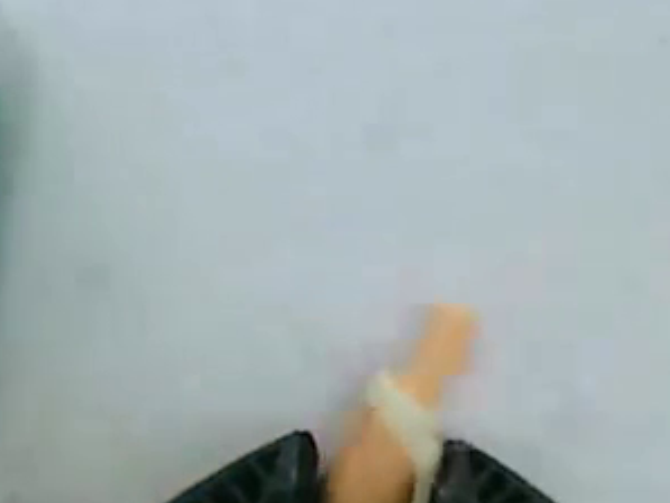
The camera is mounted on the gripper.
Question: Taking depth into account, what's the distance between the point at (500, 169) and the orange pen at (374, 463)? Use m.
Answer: About 0.042 m

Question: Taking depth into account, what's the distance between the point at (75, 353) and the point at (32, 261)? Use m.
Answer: About 0.015 m

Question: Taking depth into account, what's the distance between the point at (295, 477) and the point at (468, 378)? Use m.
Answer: About 0.031 m

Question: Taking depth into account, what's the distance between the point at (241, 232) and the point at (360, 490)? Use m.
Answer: About 0.040 m

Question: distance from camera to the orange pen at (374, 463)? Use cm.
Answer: About 12.9 cm

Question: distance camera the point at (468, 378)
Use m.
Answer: About 0.138 m

